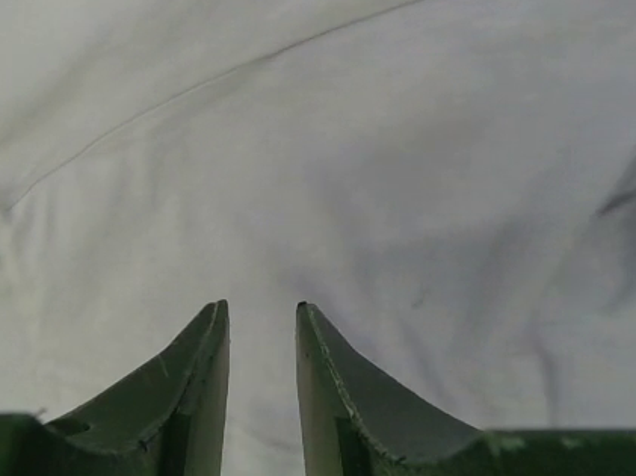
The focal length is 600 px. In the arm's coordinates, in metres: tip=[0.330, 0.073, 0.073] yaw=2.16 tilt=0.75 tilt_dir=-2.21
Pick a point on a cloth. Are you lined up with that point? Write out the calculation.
Cloth: at (426, 108)
Spot straight below the gripper: (315, 267)
Offset right in the image ~ 0.036 m
Offset up in the image ~ 0.053 m
Image right, in the arm's axes = (cos(yaw), sin(yaw)) = (cos(2.16), sin(2.16)) = (-0.556, 0.831)
Image up, in the arm's axes = (-sin(yaw), cos(yaw)) = (-0.831, -0.556)
Move = offset right * image right + offset up * image up = 0.036 * (-0.556, 0.831) + 0.053 * (-0.831, -0.556) = (-0.064, 0.000) m
New position = tip + move = (0.330, 0.073) + (-0.064, 0.000) = (0.266, 0.073) m
Length of the move = sqrt((-0.064)**2 + 0.000**2) = 0.064 m
Lined up (within 0.02 m)? 0.064 >= 0.02, so no
